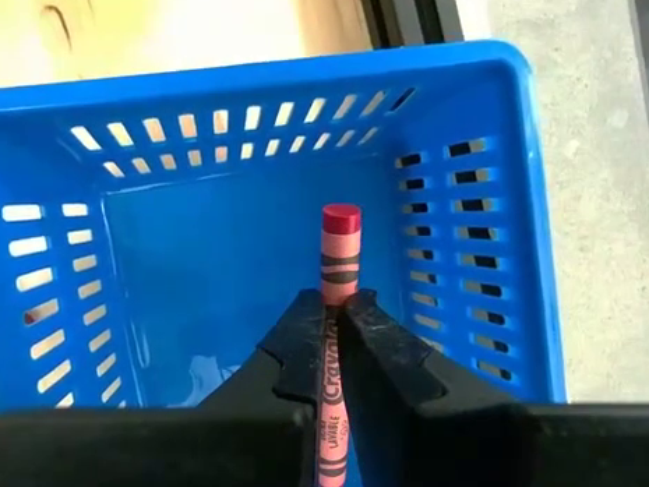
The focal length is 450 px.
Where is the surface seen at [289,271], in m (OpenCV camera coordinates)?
(-0.011, 0.009, 0.141)

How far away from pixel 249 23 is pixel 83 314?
0.096 metres

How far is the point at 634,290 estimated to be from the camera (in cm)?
120.8

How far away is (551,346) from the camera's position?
10.1 centimetres

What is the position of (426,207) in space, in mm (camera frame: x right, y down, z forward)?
(29, -10, 132)

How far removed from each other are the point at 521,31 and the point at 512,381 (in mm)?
1171

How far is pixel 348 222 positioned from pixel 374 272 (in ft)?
0.177

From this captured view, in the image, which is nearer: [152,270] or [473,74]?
[473,74]

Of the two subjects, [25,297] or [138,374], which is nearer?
[25,297]

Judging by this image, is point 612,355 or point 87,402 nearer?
point 87,402

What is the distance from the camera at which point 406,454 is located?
0.208 ft

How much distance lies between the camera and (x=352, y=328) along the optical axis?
0.286ft

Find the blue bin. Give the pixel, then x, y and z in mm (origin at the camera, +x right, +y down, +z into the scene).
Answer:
[18, 270], at (-60, 5, 86)

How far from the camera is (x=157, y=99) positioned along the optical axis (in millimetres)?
79

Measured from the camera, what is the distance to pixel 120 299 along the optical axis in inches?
5.08

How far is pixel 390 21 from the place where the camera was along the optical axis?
133mm

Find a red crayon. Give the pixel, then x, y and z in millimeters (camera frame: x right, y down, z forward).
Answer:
[338,270], at (3, 6, 100)

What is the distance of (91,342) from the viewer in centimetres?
11.2

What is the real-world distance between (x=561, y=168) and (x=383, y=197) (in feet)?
3.735
